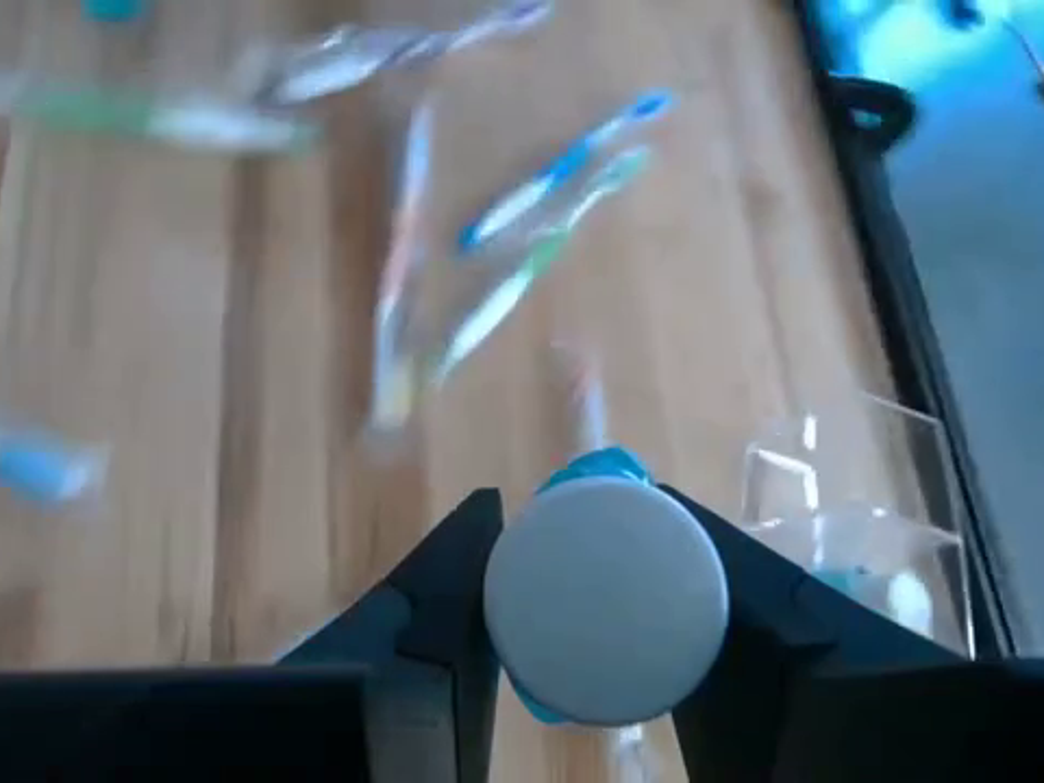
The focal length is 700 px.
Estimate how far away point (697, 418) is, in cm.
38.8
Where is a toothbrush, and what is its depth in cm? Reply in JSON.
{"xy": [640, 112], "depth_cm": 45.1}
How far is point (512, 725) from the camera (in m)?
0.29
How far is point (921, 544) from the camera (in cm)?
42.2
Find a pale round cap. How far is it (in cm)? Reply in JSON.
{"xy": [607, 597], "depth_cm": 6.8}
